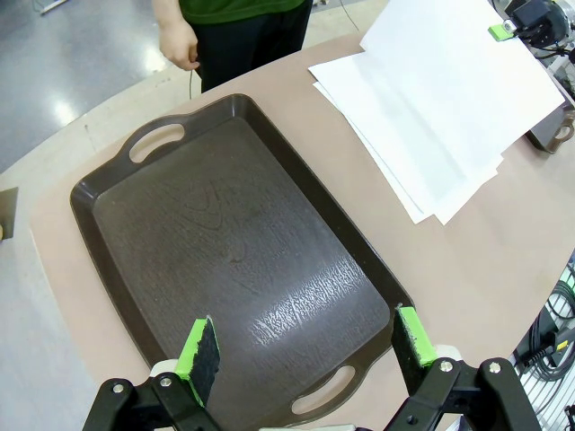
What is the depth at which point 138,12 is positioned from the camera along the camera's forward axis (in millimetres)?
1732

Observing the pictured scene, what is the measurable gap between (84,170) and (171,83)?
133.7cm

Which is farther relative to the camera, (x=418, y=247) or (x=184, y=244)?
(x=418, y=247)

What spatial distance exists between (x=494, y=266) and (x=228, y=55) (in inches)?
26.37

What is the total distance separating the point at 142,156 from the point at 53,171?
131.3 centimetres

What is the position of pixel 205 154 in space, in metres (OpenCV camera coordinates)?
(-0.108, -0.087, 0.423)

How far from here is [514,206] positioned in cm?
45.5

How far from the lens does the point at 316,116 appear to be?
46.8cm

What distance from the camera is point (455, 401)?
0.08 m

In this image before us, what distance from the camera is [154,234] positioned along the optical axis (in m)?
0.38

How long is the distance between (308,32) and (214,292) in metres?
1.78

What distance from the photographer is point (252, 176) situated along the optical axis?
0.42 meters

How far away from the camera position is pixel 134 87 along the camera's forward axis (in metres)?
1.51

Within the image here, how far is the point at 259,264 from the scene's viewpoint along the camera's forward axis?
1.248ft

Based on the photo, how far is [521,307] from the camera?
0.40 metres

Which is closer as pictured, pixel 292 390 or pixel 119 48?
pixel 292 390

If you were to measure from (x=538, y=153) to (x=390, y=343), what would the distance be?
19.76 inches

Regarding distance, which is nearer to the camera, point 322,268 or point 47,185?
point 322,268

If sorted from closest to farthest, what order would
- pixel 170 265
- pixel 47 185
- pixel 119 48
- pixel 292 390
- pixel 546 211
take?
pixel 292 390
pixel 170 265
pixel 546 211
pixel 47 185
pixel 119 48

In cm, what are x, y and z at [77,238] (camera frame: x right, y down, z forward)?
(-27.9, 2.6, 37.5)

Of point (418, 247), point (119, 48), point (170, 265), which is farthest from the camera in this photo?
point (119, 48)

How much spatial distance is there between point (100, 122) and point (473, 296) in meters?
1.70

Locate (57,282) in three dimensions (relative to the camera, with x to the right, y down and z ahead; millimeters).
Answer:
(-302, 84, 352)
